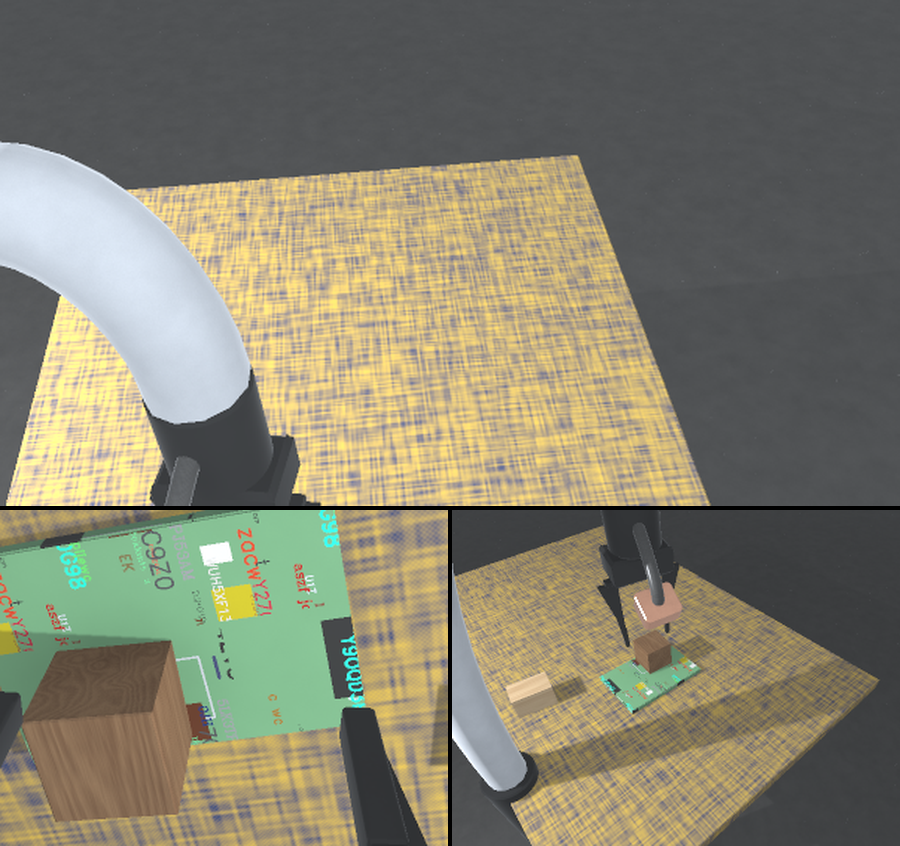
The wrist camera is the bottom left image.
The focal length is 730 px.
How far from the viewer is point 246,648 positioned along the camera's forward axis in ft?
1.151

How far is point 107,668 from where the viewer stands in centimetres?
33.8

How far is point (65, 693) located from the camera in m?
0.326

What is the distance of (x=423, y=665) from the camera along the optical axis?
359 mm

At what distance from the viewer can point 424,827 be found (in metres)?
0.420

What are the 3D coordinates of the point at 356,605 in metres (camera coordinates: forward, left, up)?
(0.343, -0.063, 0.034)

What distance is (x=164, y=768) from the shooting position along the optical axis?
0.320 m

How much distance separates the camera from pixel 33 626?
353 mm

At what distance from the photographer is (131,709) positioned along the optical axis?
308 mm

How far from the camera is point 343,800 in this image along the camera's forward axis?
1.357ft
